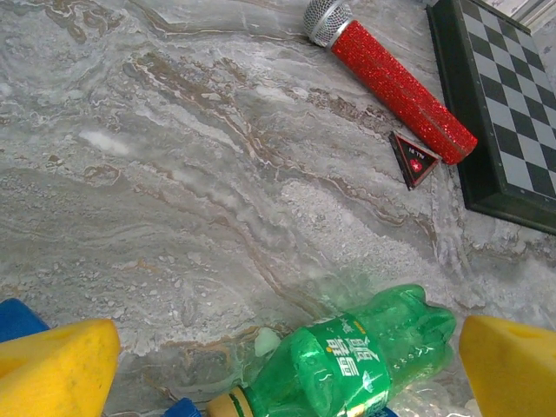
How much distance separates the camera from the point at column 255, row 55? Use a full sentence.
Along the camera's viewing axis, the point at column 255, row 55 is 334 mm out.
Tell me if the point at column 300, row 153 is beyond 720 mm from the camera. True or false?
false
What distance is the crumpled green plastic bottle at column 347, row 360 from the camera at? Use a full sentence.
In this image, the depth of the crumpled green plastic bottle at column 347, row 360 is roughly 185 mm.
